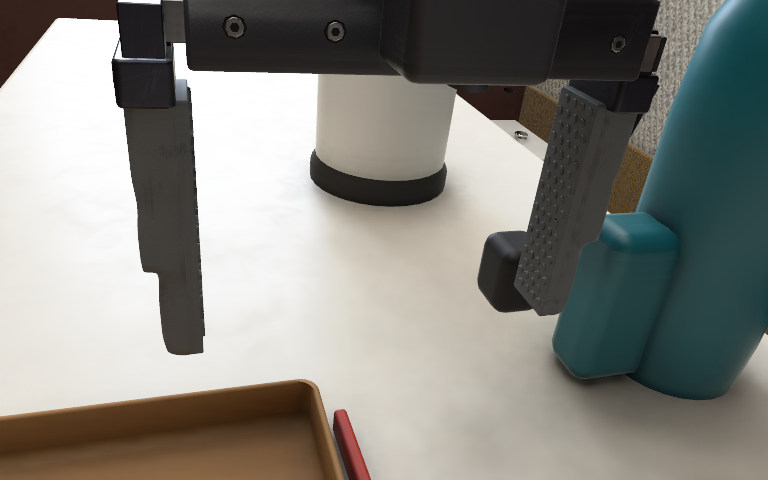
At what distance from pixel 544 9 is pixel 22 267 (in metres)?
0.357

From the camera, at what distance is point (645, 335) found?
1.033 ft

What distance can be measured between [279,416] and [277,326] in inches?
2.96

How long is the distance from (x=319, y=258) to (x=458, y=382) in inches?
5.45

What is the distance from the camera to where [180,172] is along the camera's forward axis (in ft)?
0.483

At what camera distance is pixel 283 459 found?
0.257 m

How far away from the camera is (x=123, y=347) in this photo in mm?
313

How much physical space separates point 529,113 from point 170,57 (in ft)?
7.326

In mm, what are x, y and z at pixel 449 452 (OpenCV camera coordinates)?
(30, 96, 275)

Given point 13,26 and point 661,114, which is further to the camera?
point 13,26

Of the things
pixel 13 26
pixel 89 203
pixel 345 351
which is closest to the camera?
pixel 345 351

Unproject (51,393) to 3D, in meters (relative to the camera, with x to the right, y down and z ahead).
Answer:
(-0.154, 0.071, 0.282)

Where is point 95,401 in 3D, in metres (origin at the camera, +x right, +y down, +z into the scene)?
(-0.133, 0.074, 0.280)

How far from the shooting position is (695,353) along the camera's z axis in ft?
1.005

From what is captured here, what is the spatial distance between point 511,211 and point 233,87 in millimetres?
396

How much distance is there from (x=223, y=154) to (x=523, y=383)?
35.0cm

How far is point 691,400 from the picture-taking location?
322mm

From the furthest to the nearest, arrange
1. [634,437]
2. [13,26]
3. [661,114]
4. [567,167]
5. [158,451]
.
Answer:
[13,26], [661,114], [634,437], [158,451], [567,167]

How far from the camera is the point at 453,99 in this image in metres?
0.485

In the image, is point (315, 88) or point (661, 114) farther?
point (661, 114)

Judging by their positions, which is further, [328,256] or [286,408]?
[328,256]

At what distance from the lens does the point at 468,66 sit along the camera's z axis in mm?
117

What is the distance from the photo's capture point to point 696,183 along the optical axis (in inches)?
10.94
